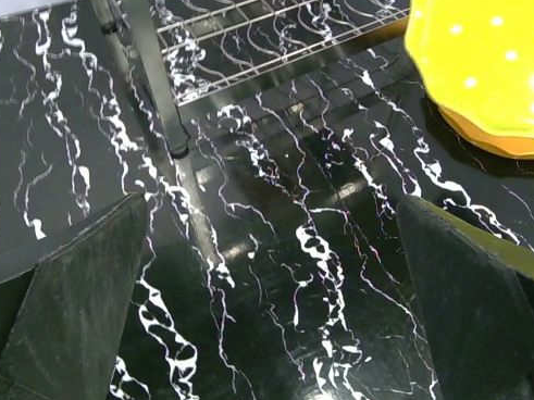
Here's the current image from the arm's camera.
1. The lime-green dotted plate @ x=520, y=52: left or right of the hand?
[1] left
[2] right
2
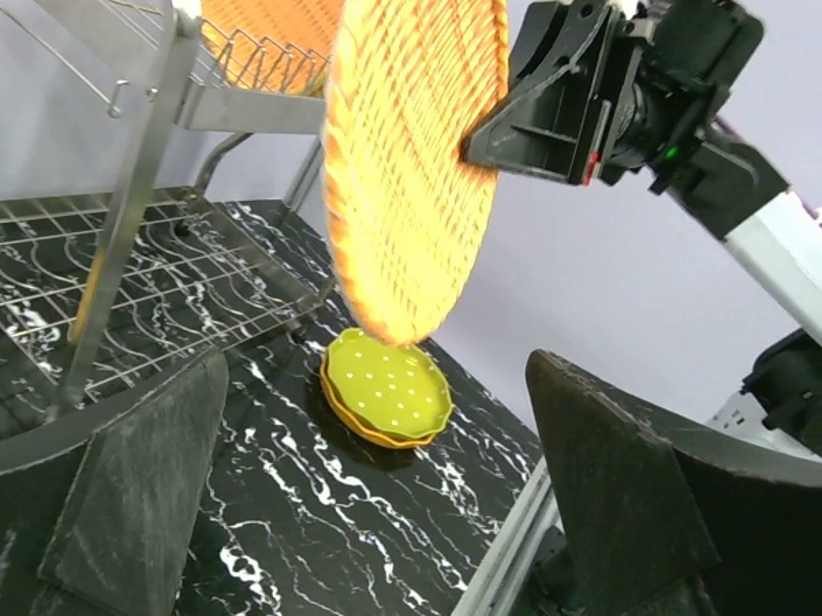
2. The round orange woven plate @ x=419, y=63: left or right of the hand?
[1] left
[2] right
2
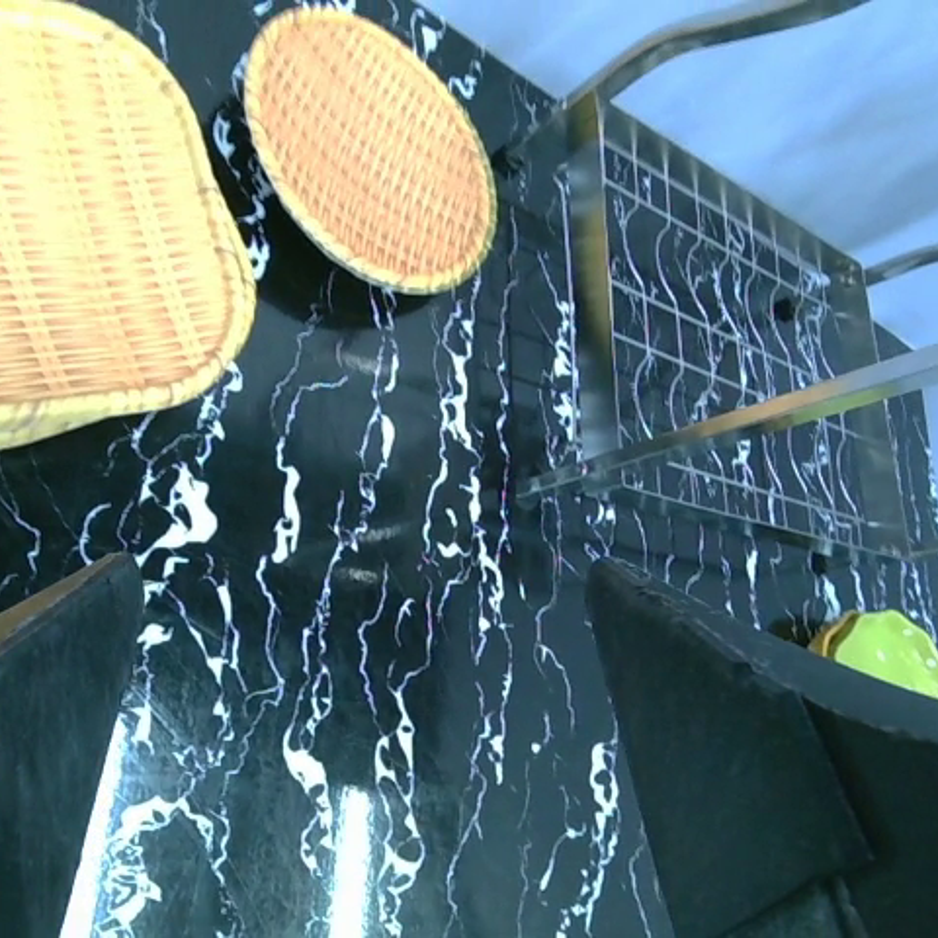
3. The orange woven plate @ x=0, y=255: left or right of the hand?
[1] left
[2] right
1
